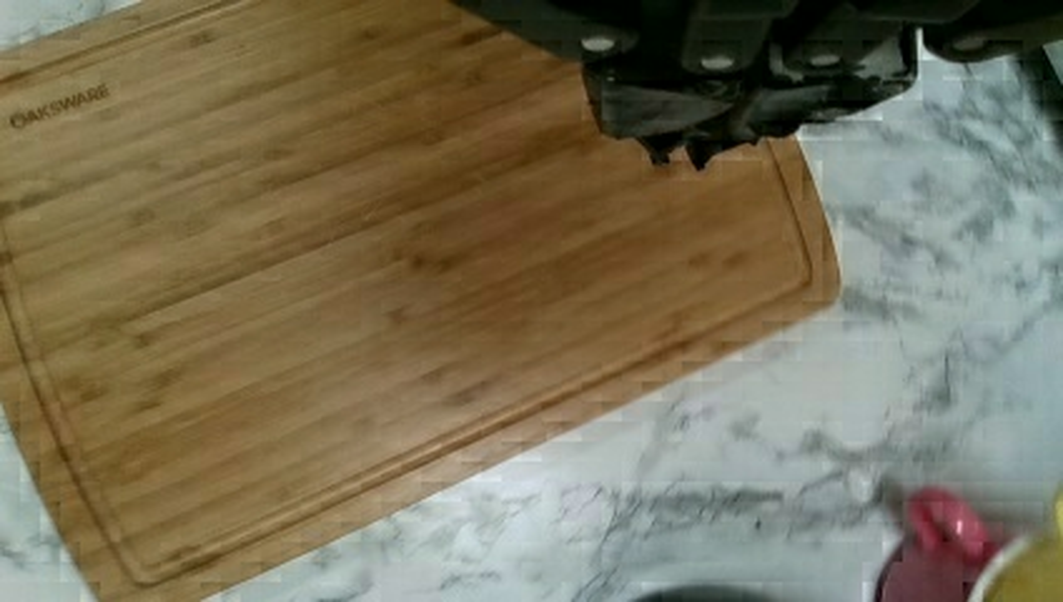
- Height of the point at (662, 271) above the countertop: 1.9 cm
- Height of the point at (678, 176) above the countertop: 1.7 cm
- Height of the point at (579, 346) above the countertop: 1.8 cm
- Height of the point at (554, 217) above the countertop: 1.5 cm
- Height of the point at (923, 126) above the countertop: 0.0 cm
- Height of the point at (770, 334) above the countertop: 1.9 cm
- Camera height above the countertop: 41.5 cm
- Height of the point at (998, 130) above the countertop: 0.0 cm
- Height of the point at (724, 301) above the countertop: 2.0 cm
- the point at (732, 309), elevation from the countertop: 2.0 cm
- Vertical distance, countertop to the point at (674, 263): 1.9 cm
